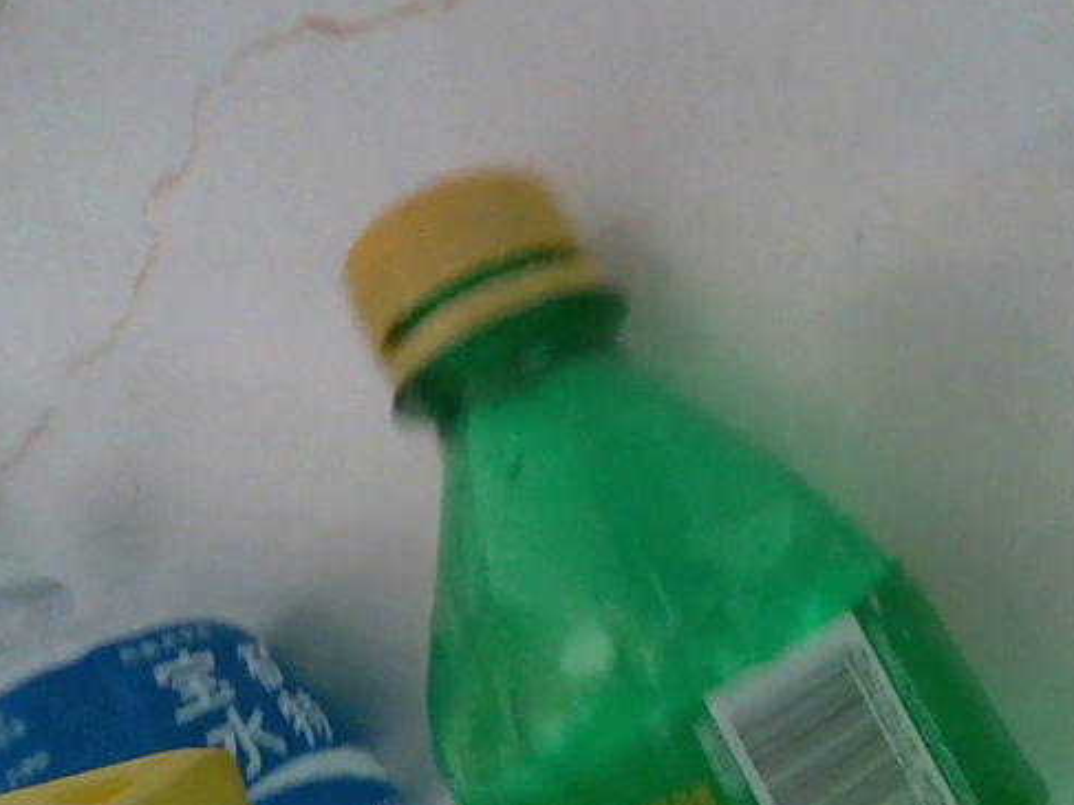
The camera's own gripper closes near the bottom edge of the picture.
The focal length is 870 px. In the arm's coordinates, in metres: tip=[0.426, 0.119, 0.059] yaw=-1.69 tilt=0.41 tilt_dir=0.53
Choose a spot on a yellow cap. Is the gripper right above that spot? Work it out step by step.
Yellow cap: at (468, 265)
Where the gripper would land: (674, 795)
Error right in the image ≈ -0.027 m
Error up in the image ≈ 0.057 m
Image right, in the arm's axes = (cos(yaw), sin(yaw)) = (cos(-1.69), sin(-1.69)) = (-0.119, -0.993)
Image up, in the arm's axes = (-sin(yaw), cos(yaw)) = (0.993, -0.119)
Move = error right × image right + error up × image up = -0.027 × (-0.119, -0.993) + 0.057 × (0.993, -0.119) = (0.060, 0.020) m
Goal = tip + move = (0.426, 0.119) + (0.060, 0.020) = (0.486, 0.139) m
Distance to move = √(0.060² + 0.020²) = 0.063 m
Lined up (within 0.02 m)? 0.063 ≥ 0.02, so no
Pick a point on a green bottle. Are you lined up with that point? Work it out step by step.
Green bottle: at (711, 706)
Where the gripper would land: (674, 795)
Error right in the image ≈ 0.007 m
Error up in the image ≈ 0.017 m
Image right, in the arm's axes = (cos(yaw), sin(yaw)) = (cos(-1.69), sin(-1.69)) = (-0.119, -0.993)
Image up, in the arm's axes = (-sin(yaw), cos(yaw)) = (0.993, -0.119)
Move = error right × image right + error up × image up = 0.007 × (-0.119, -0.993) + 0.017 × (0.993, -0.119) = (0.016, -0.009) m
Goal = tip + move = (0.426, 0.119) + (0.016, -0.009) = (0.442, 0.110) m
Distance to move = √(0.016² + (-0.009)²) = 0.018 m
Lined up (within 0.02 m)? 0.018 < 0.02, so yes
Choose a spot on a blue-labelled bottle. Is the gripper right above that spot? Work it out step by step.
Blue-labelled bottle: at (203, 706)
Where the gripper would land: (674, 795)
Error right in the image ≈ -0.071 m
Error up in the image ≈ -0.001 m
Image right, in the arm's axes = (cos(yaw), sin(yaw)) = (cos(-1.69), sin(-1.69)) = (-0.119, -0.993)
Image up, in the arm's axes = (-sin(yaw), cos(yaw)) = (0.993, -0.119)
Move = error right × image right + error up × image up = -0.071 × (-0.119, -0.993) + (-0.001) × (0.993, -0.119) = (0.007, 0.071) m
Goal = tip + move = (0.426, 0.119) + (0.007, 0.071) = (0.433, 0.190) m
Distance to move = √(0.007² + 0.071²) = 0.071 m
Lined up (within 0.02 m)? 0.071 ≥ 0.02, so no
